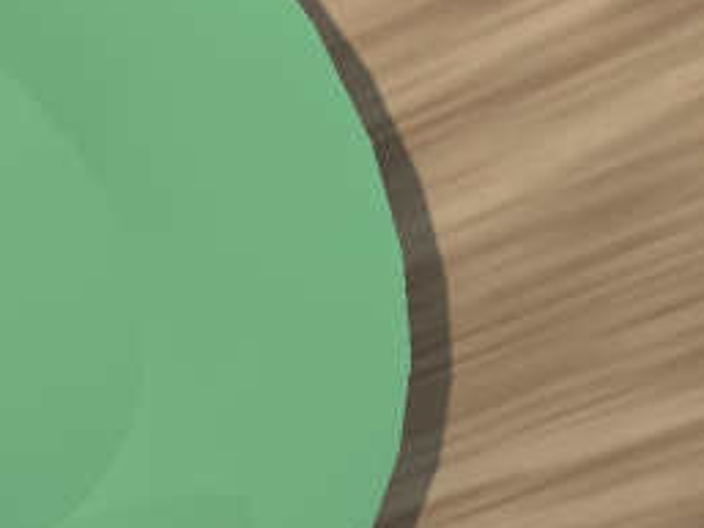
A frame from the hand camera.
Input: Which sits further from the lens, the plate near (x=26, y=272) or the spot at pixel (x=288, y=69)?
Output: the plate near (x=26, y=272)
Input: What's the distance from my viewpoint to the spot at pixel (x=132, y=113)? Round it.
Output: 19 centimeters
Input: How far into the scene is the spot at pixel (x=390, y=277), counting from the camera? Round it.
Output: 19 centimeters
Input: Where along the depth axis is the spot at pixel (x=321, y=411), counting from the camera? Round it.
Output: 21 centimeters
